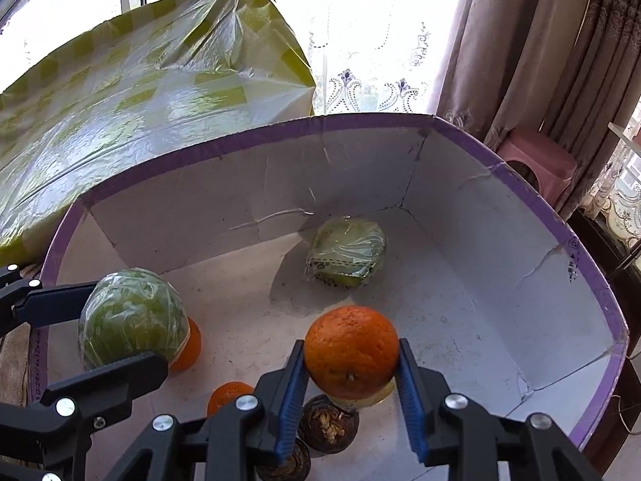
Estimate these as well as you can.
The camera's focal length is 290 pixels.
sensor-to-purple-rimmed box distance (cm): 23.0
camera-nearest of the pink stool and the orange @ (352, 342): orange
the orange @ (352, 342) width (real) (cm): 3.5
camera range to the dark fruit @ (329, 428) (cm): 15.9
